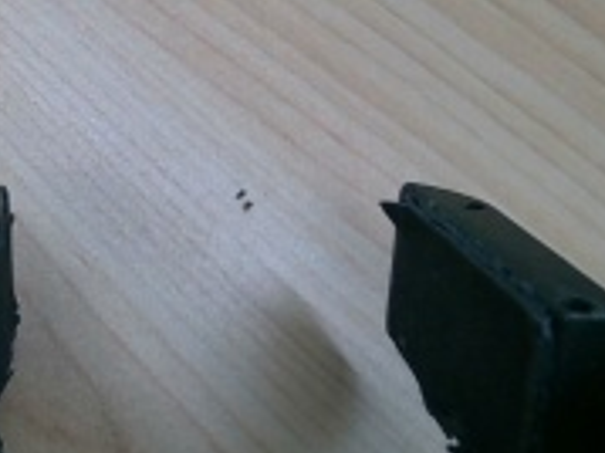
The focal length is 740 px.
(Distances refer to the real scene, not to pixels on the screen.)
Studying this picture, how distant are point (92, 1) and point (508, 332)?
0.306 ft

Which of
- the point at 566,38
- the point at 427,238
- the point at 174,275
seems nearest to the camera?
the point at 427,238

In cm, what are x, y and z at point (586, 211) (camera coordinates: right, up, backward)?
(5.2, 0.3, -15.2)

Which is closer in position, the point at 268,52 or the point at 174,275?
the point at 174,275

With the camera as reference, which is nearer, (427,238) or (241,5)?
(427,238)

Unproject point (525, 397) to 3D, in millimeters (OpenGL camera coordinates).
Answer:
(20, -15, -74)

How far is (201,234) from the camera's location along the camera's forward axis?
0.121m

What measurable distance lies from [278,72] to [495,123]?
0.044 metres

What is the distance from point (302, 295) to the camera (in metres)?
0.124

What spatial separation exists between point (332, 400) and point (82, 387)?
3.9cm

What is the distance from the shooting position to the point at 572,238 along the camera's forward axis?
0.486 ft

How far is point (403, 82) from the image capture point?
147 mm

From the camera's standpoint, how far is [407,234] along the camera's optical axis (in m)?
0.095

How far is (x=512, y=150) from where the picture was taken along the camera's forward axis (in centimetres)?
15.0

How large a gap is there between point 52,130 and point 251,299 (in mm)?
43

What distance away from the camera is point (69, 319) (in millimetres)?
109

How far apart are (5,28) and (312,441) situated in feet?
0.282

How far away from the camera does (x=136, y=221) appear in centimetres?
11.8

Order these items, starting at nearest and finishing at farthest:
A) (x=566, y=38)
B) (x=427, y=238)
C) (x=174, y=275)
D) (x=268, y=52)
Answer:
(x=427, y=238) → (x=174, y=275) → (x=268, y=52) → (x=566, y=38)

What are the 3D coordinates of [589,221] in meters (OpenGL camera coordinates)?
(0.052, 0.001, -0.151)

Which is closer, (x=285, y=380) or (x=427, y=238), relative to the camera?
(x=427, y=238)

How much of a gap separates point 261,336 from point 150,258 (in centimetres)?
2.2

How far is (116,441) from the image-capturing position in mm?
106
